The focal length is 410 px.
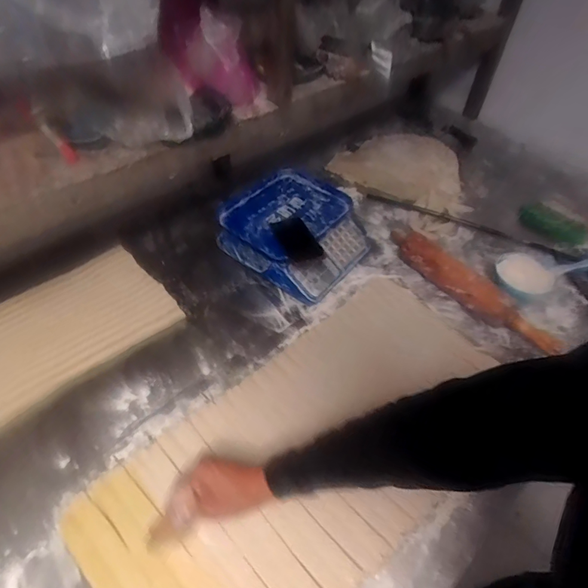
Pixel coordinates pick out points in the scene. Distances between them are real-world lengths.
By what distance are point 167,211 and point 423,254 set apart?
0.719m

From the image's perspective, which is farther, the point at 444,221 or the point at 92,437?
the point at 444,221

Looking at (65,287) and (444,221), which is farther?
(444,221)

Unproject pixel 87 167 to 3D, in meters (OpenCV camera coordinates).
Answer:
(-0.354, -0.216, 0.706)

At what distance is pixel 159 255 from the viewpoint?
3.427ft

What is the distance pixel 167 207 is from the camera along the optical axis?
1182 mm

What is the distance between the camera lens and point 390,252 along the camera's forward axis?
1.134 metres

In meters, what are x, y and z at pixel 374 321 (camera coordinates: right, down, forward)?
(0.188, 0.064, 0.955)

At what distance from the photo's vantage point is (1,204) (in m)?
0.633

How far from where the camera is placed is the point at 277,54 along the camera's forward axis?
0.848 m

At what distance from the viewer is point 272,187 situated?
1.078 meters

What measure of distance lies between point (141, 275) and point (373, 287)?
0.556 metres

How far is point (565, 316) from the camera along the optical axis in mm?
1056

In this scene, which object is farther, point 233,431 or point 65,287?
point 65,287

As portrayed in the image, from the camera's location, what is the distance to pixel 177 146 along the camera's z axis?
759 millimetres

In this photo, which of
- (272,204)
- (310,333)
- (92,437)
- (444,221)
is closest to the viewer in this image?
(92,437)

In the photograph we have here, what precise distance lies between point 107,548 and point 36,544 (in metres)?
0.119

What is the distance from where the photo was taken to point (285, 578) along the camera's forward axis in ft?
2.001

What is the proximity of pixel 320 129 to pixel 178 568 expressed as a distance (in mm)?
1328

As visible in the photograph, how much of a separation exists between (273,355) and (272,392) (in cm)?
8.8

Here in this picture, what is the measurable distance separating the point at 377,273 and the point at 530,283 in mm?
392

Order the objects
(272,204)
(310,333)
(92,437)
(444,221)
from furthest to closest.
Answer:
(444,221), (272,204), (310,333), (92,437)

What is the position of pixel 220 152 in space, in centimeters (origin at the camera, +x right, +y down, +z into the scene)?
(-15.2, -29.3, 85.1)
